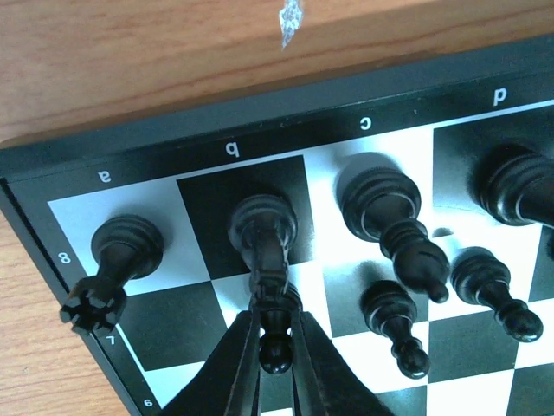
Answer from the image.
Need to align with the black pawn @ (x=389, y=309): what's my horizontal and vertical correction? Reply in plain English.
33 millimeters right and 5 millimeters up in the tool frame.
